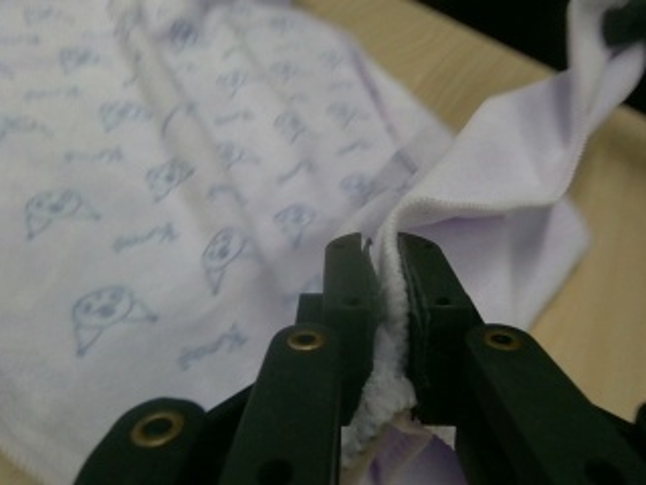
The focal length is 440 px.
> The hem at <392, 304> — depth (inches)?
3.6 inches.
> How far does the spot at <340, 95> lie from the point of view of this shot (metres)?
0.328 metres.
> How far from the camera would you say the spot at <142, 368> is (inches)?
6.4 inches.
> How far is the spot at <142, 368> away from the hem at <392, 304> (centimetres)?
11.2 centimetres.
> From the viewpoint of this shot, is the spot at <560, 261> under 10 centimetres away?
No.
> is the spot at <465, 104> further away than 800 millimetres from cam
No.
